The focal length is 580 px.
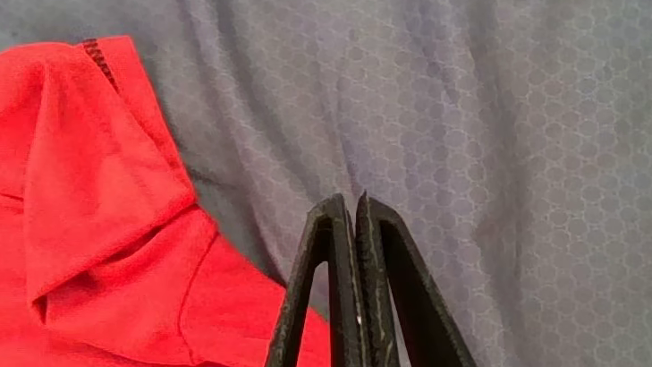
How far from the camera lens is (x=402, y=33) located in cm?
24.6

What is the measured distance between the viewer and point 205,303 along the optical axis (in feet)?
0.721

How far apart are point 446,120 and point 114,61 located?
0.140m

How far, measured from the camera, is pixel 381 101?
0.242 m

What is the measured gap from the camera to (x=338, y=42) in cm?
25.0

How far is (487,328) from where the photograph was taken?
20.5 cm

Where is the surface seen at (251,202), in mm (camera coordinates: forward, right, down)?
(247, -32, 9)

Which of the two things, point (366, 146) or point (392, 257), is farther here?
point (366, 146)

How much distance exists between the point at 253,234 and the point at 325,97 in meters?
0.066

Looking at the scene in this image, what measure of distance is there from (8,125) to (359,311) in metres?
0.213

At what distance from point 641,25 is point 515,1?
4.8 centimetres

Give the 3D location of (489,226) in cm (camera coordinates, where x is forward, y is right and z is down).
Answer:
(22.4, 6.3, 1.7)

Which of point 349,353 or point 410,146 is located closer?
point 349,353

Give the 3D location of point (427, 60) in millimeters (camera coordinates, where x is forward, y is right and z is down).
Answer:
(242, 41, -50)

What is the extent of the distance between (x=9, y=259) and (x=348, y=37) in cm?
17.9

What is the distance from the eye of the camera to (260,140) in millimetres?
247

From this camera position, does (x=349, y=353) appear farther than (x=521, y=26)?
No

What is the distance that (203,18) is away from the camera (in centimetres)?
25.9

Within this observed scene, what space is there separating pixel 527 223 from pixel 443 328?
144mm

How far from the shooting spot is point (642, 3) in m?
0.234

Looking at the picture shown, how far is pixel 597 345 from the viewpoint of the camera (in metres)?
0.210
